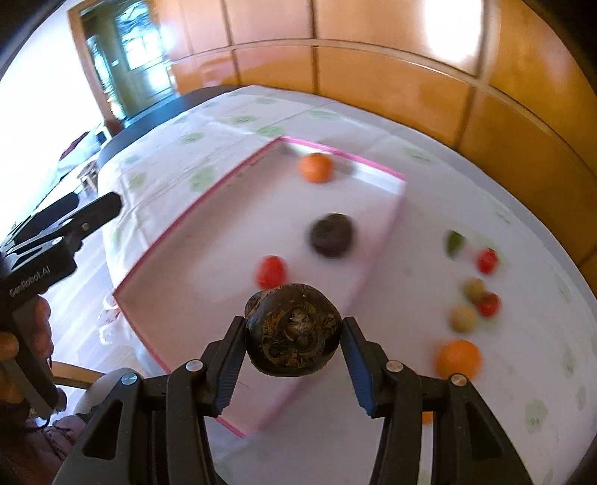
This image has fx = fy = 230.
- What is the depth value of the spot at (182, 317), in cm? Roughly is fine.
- 20 centimetres
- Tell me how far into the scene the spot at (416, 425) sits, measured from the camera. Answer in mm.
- 46 millimetres
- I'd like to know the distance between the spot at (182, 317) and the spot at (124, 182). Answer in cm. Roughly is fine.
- 36 centimetres
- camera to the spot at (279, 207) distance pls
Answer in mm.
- 258 millimetres
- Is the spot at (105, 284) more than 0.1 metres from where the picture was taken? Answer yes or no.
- Yes
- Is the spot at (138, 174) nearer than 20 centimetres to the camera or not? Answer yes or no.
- No
